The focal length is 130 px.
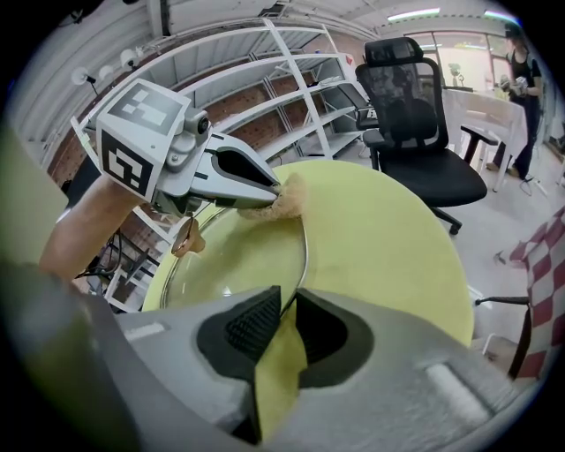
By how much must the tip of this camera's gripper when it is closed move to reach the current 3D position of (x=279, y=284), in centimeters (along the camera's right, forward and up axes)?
(0.0, 2.0, -1.2)

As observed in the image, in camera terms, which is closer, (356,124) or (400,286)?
(400,286)

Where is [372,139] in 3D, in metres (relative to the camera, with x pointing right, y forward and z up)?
(0.363, 0.448, 0.341)

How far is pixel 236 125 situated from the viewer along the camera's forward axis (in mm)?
1413

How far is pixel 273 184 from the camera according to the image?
6.50 inches

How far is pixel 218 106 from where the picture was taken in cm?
124.7

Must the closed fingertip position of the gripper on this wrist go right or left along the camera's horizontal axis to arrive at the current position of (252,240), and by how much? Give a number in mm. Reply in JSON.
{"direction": "left", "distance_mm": 43}

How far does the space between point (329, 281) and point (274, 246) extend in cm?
7.9

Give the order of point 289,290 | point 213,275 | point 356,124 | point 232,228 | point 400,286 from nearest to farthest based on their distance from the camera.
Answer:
1. point 400,286
2. point 289,290
3. point 213,275
4. point 232,228
5. point 356,124

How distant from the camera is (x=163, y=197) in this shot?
0.318ft

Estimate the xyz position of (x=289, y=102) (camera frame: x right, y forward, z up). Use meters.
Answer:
(0.043, 1.648, 1.804)

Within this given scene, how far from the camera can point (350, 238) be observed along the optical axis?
5.06 inches

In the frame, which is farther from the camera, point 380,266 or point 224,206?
point 224,206

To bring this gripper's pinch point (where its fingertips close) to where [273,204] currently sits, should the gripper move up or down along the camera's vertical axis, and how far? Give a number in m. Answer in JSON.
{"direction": "up", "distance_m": 0.072}

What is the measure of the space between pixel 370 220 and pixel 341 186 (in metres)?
0.079

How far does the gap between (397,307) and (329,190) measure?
0.554 feet

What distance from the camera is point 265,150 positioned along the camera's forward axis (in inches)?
56.03

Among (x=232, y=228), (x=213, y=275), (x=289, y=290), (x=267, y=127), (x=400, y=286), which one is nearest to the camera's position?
(x=400, y=286)

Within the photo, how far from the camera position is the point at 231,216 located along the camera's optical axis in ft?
0.913

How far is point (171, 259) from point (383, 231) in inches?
17.49

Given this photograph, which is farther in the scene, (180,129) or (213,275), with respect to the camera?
(213,275)

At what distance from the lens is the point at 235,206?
0.144m

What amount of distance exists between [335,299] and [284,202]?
0.106 meters

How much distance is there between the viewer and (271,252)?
161mm

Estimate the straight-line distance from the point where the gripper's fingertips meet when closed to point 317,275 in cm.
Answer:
3.8

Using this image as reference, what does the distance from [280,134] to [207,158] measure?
2.126 m

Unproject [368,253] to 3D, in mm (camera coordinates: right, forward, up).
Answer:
(76, 109, -31)
